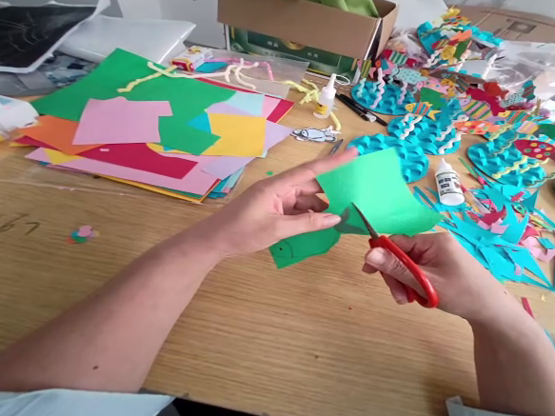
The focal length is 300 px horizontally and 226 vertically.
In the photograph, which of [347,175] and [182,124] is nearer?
[347,175]

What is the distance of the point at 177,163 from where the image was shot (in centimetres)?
41.3

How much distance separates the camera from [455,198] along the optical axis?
39.0 centimetres

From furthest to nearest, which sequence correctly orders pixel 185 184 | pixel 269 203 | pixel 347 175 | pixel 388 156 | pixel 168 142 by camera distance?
pixel 168 142
pixel 185 184
pixel 388 156
pixel 347 175
pixel 269 203

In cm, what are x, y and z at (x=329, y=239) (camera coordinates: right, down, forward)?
(4.7, 3.6, 26.8)

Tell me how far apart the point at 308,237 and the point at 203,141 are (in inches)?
10.60

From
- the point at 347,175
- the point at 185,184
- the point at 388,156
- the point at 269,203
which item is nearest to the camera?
the point at 269,203

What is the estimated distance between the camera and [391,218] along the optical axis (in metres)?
0.275

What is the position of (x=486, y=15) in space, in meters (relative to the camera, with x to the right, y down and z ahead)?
(0.566, -0.698, 0.631)

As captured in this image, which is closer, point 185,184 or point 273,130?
point 185,184

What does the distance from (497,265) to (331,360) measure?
0.798ft

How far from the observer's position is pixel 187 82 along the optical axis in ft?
1.750

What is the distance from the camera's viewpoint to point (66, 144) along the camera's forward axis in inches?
16.68

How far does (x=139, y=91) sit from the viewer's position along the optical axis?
51.1cm

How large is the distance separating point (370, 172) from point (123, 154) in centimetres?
31.6

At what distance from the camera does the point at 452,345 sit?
11.53 inches

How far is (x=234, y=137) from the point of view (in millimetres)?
451

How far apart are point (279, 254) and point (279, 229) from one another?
2.18 inches

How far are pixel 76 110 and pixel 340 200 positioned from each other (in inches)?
17.15

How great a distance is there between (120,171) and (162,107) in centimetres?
17.1

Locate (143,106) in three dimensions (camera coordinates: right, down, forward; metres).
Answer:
(-0.201, -0.207, 0.480)

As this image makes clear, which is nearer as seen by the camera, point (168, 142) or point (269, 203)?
point (269, 203)

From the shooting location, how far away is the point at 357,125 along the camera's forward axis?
50.9cm
